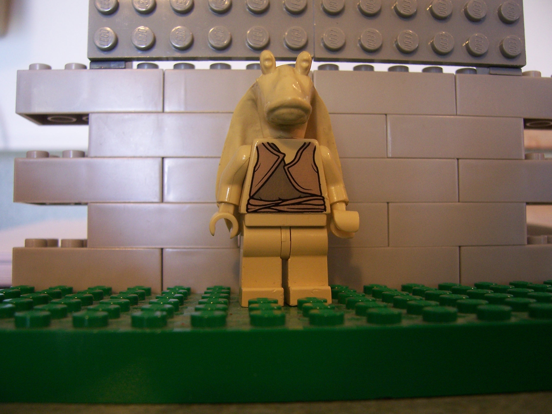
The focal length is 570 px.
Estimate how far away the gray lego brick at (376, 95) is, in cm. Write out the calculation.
Opposite edges: (316, 89), (455, 91)
Physical span ≈ 3.2 cm
Span in the image = √((455 − 316)² + (91 − 89)²) = 139 px
Distance from the camera = focal length × physical span / span in the image = 570 × 3.2 / 139 = 13.1 cm
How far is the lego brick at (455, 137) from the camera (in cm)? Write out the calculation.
Opposite edges: (387, 136), (522, 138)
Physical span ≈ 3.2 cm
Span in the image = √((522 − 387)² + (138 − 136)²) = 135 px
Distance from the camera = focal length × physical span / span in the image = 570 × 3.2 / 135 = 13.5 cm
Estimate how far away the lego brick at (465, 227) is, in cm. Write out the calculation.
Opposite edges: (389, 224), (526, 224)
Physical span ≈ 3.2 cm
Span in the image = 526 − 389 = 137 px
Distance from the camera = focal length × physical span / span in the image = 570 × 3.2 / 137 = 13.3 cm
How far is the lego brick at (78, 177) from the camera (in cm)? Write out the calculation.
Opposite edges: (13, 180), (161, 180)
Physical span ≈ 3.3 cm
Span in the image = 161 − 13 = 148 px
Distance from the camera = focal length × physical span / span in the image = 570 × 3.3 / 148 = 12.7 cm
